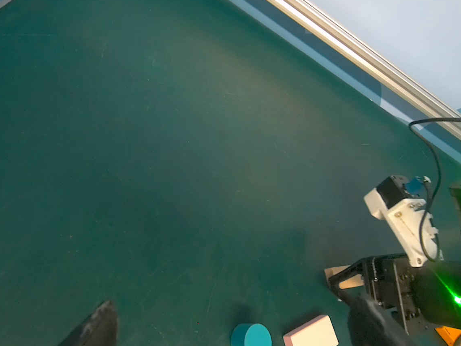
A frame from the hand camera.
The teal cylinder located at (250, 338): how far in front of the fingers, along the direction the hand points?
approx. 0.090 m
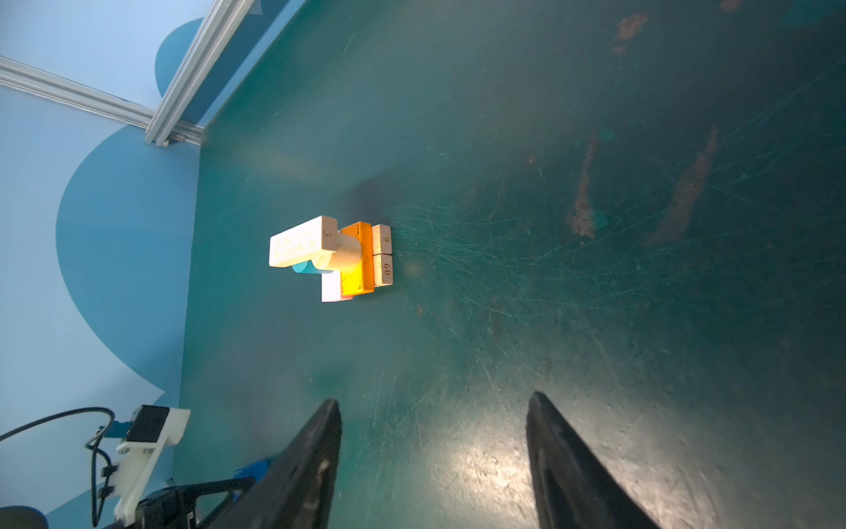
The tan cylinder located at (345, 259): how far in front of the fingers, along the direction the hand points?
approx. 0.148 m
